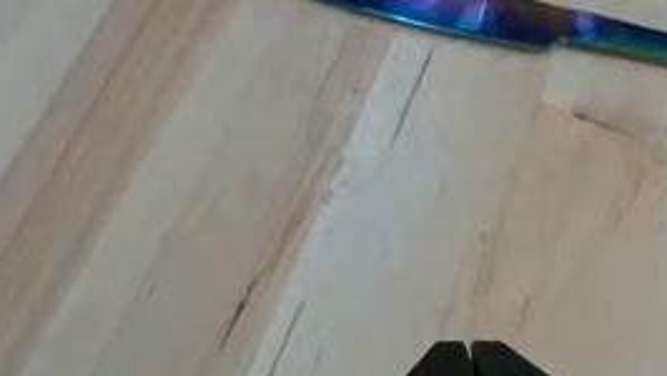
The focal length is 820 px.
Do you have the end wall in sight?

no

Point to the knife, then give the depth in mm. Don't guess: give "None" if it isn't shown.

(552,23), 250 millimeters

